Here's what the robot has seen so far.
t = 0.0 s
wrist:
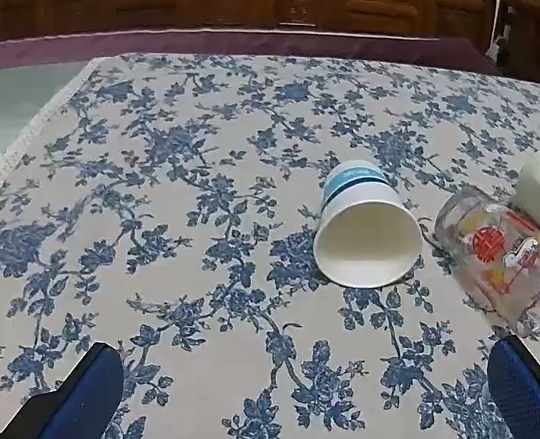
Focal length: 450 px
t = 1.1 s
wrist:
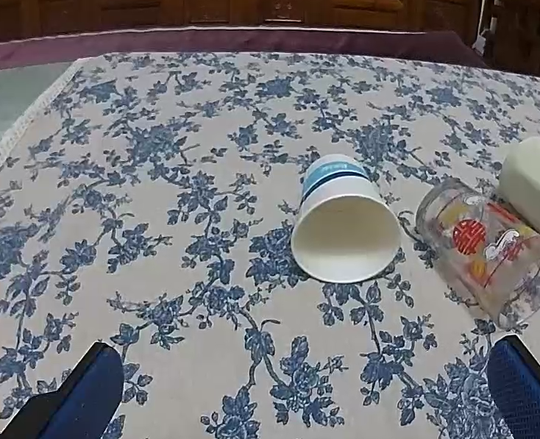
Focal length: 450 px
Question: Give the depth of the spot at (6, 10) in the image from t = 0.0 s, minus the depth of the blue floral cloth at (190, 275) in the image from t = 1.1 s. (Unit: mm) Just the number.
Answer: 921

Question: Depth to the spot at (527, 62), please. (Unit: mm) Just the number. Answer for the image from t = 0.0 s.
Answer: 939

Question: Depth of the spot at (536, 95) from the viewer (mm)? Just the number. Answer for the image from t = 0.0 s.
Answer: 643

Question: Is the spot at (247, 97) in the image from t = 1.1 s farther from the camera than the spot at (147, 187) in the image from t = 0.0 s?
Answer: Yes.

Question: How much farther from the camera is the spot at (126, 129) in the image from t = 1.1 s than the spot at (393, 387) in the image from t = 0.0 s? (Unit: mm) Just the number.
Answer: 231

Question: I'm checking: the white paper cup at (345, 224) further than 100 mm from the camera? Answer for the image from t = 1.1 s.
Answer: Yes.

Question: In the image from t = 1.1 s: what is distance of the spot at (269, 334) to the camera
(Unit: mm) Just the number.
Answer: 276

